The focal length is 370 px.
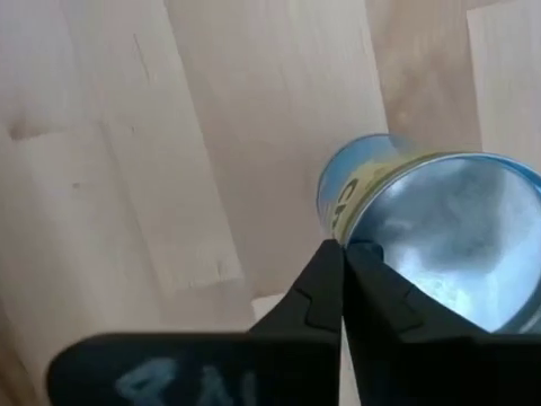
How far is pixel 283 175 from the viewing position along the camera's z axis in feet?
0.592

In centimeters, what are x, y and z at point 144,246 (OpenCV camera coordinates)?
(-6.4, 2.2, 19.3)

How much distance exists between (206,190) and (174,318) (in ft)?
0.246

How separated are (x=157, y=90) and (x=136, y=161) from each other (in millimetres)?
35

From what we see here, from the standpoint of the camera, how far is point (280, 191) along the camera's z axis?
18.3 centimetres

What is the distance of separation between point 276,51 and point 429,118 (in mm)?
80

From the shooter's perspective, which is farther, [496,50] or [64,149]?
[64,149]

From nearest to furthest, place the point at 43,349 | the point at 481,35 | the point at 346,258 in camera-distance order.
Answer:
1. the point at 346,258
2. the point at 481,35
3. the point at 43,349

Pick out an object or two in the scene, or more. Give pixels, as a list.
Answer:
- upright can [460, 248]

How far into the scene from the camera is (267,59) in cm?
16.7

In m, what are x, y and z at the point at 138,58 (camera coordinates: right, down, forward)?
(-0.060, -0.066, 0.169)

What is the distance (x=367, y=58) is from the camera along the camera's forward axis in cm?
16.4

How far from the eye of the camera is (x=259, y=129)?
0.175 metres

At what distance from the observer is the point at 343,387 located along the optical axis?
0.685 ft

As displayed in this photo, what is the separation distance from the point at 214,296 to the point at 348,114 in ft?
0.386

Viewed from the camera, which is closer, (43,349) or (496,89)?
(496,89)

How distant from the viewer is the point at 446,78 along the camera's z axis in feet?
0.541

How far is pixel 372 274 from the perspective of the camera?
0.081m
